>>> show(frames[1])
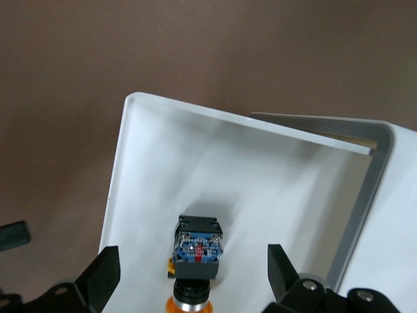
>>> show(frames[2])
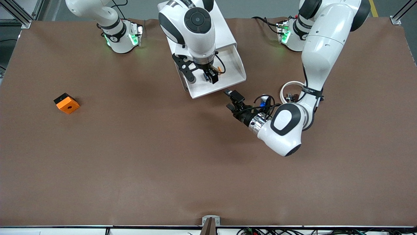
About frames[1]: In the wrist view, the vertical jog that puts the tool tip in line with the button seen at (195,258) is 2cm down.
